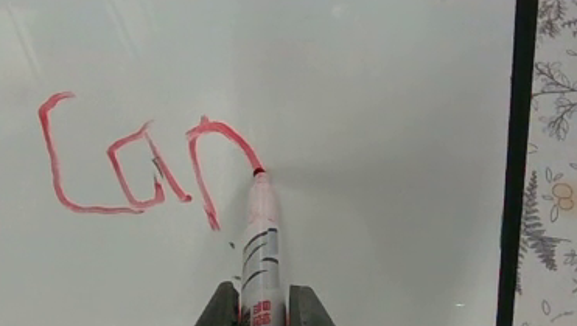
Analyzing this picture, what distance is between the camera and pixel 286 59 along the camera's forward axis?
0.179m

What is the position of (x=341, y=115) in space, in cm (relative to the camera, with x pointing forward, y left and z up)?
(18.7, -1.4, 1.3)

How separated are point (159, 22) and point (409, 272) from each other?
108mm

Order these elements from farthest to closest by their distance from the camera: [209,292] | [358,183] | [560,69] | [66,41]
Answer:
[560,69]
[209,292]
[358,183]
[66,41]

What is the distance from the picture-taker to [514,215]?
0.204 metres

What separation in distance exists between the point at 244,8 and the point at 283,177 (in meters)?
0.051

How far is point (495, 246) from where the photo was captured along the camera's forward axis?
0.686 ft

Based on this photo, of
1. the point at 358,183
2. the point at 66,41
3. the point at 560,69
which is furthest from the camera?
the point at 560,69

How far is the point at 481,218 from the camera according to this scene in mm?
204

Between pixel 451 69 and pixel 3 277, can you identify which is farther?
pixel 3 277

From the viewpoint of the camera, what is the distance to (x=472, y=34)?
0.176 meters

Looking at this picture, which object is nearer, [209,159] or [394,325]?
[209,159]

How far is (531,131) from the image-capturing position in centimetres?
33.2

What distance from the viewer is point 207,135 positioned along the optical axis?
0.190 meters

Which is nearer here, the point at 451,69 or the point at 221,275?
the point at 451,69

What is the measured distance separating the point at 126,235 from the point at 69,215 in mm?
18

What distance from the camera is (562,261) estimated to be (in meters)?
0.303

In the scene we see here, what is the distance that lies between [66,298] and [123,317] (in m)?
0.020

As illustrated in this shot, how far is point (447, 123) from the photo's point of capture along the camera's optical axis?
0.618 feet

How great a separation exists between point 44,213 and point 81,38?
0.059 metres

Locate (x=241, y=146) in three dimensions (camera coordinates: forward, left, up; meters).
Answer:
(0.192, 0.013, 0.004)

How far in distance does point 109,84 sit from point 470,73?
0.316ft

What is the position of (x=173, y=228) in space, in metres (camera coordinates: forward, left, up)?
(0.206, 0.036, -0.021)
